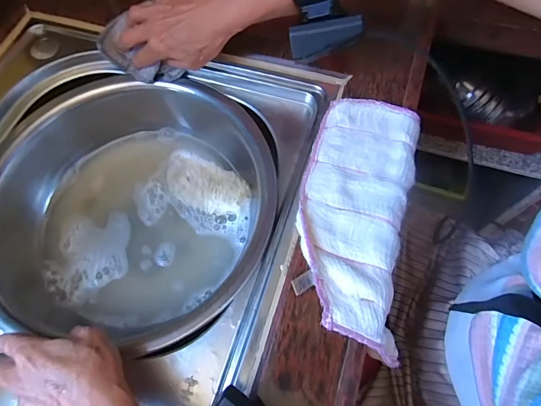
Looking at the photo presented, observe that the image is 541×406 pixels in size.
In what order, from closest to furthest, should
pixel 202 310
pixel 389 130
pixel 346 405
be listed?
pixel 346 405
pixel 202 310
pixel 389 130

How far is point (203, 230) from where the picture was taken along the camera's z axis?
442mm

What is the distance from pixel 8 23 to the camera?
458 millimetres

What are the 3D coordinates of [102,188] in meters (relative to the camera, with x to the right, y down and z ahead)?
(-0.218, -0.018, 0.473)

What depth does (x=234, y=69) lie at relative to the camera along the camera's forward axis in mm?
432

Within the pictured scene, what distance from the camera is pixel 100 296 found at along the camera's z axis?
16.11 inches

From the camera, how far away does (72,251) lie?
0.439 m

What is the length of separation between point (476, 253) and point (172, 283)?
0.365m

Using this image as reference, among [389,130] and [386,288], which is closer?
[386,288]

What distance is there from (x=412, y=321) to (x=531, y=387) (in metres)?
0.248

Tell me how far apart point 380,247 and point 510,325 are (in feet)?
0.458

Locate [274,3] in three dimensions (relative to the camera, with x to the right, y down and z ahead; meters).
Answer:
(0.004, -0.182, 0.333)

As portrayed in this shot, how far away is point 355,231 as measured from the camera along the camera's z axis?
32.3 cm

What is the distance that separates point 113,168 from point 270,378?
1.118ft

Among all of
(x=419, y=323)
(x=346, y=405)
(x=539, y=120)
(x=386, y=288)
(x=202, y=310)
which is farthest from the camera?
(x=539, y=120)

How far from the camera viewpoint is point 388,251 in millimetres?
312

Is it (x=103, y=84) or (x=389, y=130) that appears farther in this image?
(x=103, y=84)

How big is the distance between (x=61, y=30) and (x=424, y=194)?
3.044 ft

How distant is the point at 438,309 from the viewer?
0.430 meters

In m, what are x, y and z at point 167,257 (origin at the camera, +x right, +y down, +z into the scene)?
(-0.120, 0.063, 0.428)

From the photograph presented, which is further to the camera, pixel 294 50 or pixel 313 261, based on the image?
pixel 294 50

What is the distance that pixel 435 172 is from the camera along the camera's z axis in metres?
1.076

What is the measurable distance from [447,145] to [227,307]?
64.5cm
